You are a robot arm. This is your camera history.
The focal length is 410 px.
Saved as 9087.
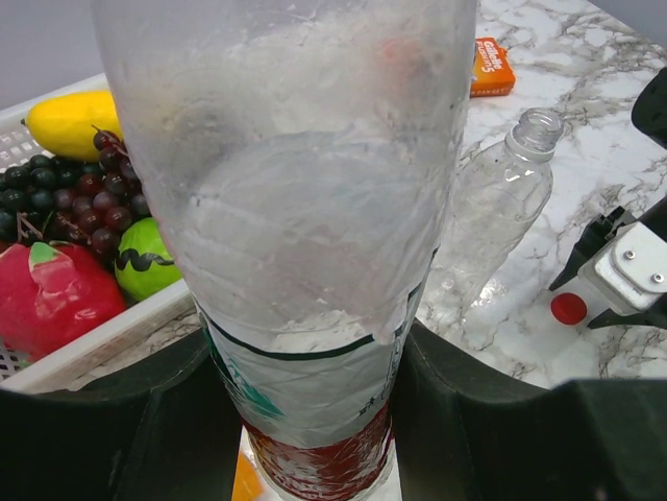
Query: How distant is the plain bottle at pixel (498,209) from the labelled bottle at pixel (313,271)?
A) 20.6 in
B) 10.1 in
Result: B)
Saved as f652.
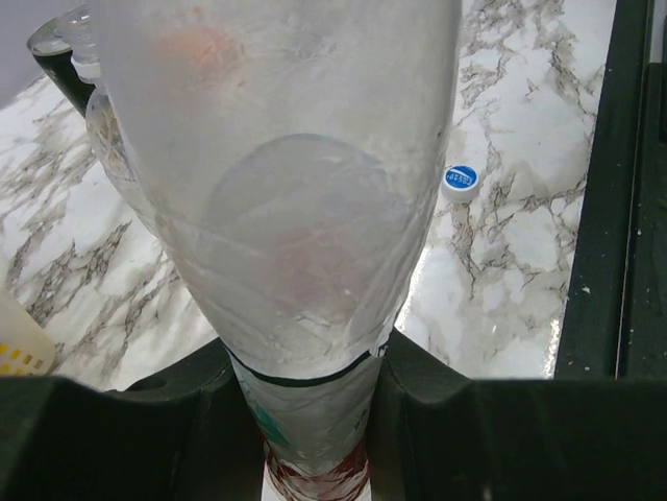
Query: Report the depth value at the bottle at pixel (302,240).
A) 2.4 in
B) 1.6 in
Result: A)
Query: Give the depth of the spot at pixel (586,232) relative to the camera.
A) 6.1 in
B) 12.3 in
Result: B)
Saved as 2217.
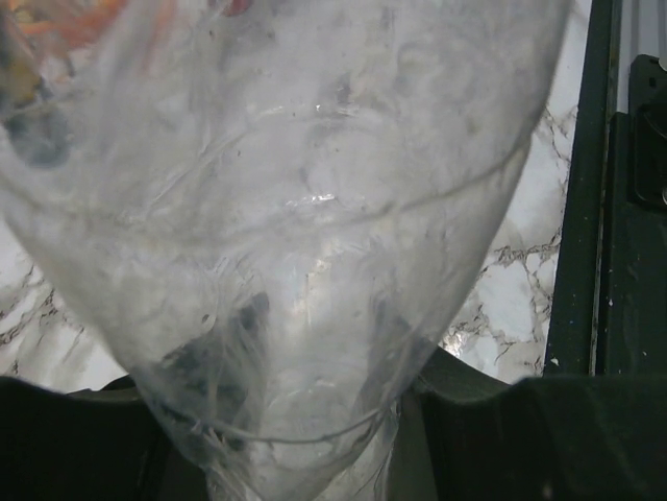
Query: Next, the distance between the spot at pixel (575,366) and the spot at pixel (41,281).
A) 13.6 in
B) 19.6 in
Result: A)
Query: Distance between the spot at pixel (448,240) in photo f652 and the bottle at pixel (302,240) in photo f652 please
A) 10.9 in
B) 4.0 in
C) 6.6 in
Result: A)
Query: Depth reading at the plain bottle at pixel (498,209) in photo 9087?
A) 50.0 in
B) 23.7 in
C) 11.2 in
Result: C)
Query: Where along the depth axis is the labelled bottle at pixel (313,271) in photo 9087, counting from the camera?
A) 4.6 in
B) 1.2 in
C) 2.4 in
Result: C)
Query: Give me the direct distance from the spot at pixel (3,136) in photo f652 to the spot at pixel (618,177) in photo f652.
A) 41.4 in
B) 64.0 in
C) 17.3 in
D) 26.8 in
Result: D)
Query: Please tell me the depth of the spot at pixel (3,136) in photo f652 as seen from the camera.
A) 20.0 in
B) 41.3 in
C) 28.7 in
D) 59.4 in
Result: A)
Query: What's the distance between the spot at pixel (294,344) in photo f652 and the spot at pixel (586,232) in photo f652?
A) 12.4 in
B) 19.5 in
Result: A)
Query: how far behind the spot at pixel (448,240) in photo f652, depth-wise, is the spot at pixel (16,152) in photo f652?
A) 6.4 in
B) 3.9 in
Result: A)
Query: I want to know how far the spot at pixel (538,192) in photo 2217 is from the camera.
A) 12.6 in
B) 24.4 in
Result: A)
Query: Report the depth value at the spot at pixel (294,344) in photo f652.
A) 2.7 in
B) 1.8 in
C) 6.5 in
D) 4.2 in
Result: A)
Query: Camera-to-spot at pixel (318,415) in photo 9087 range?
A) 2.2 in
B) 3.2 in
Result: B)
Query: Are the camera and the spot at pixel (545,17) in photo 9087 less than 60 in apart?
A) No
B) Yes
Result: B)
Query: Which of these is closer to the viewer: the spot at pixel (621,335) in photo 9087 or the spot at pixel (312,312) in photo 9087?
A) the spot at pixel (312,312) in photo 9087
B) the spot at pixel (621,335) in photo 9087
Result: A)
